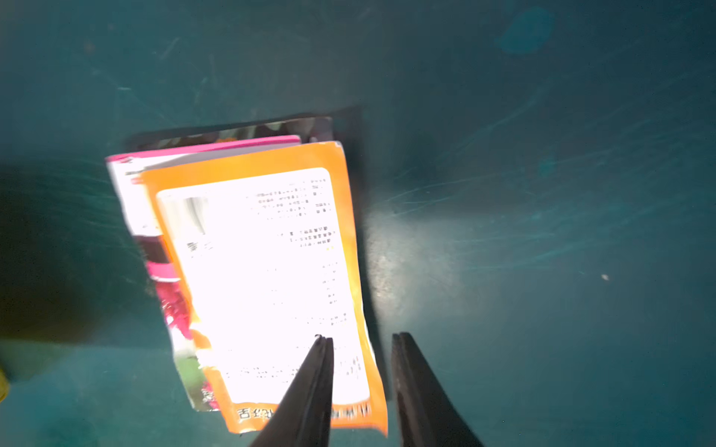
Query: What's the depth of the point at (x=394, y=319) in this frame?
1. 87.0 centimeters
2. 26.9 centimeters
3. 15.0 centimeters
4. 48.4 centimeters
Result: 3.
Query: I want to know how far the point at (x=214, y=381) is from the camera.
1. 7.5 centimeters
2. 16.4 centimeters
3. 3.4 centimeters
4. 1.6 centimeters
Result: 2.
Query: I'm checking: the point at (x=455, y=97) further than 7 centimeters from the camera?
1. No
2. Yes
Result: 2.
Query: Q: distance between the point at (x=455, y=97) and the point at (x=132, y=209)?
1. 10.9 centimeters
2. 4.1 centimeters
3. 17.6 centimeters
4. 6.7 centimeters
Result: 3.
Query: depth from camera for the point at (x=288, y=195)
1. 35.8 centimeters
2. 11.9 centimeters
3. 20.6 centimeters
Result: 2.
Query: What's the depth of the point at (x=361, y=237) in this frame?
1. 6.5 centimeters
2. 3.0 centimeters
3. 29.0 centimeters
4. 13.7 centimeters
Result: 4.
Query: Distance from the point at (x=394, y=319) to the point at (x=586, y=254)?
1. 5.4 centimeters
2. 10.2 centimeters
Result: 2.
